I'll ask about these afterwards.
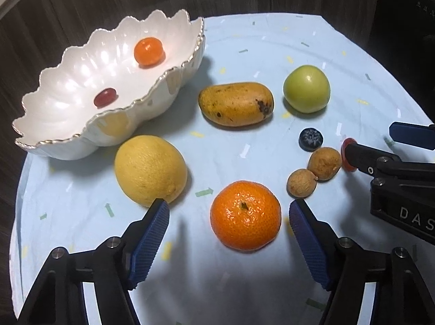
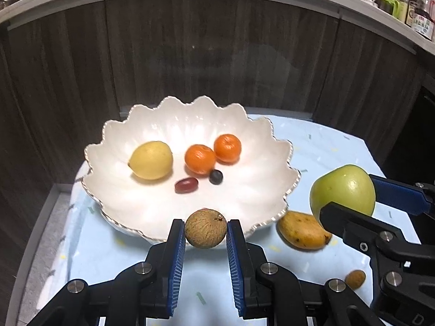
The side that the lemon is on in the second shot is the left.
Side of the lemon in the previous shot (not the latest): left.
